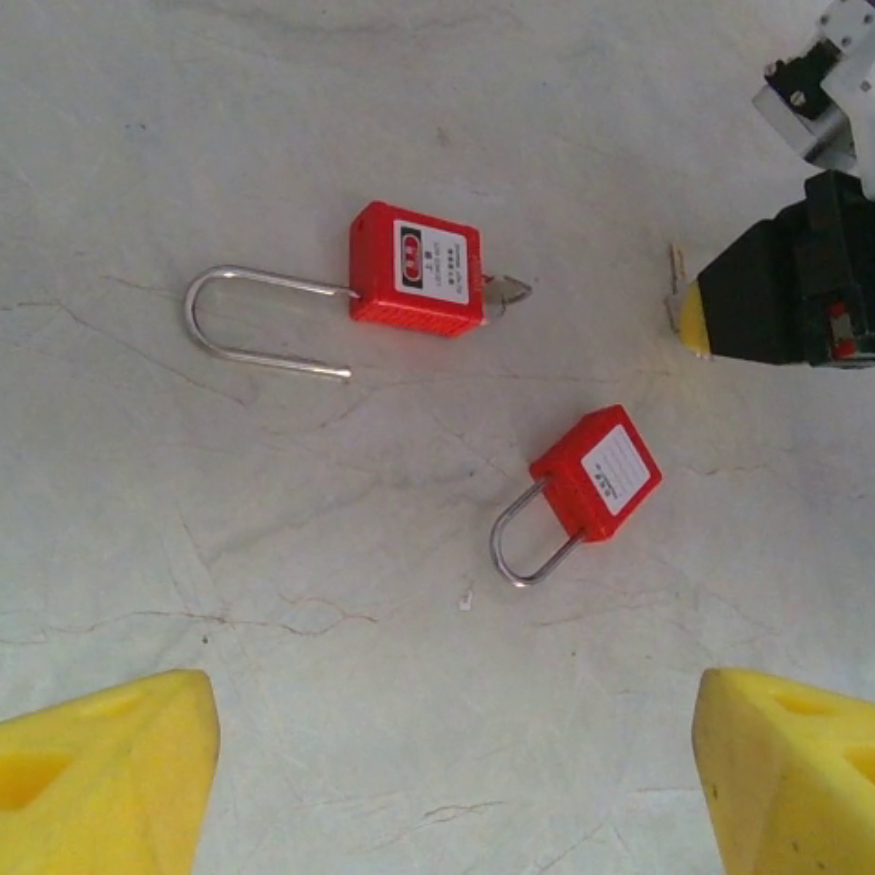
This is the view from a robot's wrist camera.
1. Is the small red square plastic padlock at (x=416, y=267) down or up from the labelled red padlock at (x=596, y=475), going by the image?
1) down 2) up
2)
2. If you had to move the labelled red padlock at (x=596, y=475) by hand to line it up with the gripper, which sideways direction in the image would you move it?
1) right 2) left
2)
3. Which horizontal direction in the frame leads the labelled red padlock at (x=596, y=475) to the small red square plastic padlock at (x=416, y=267)?
1) right 2) left
2)
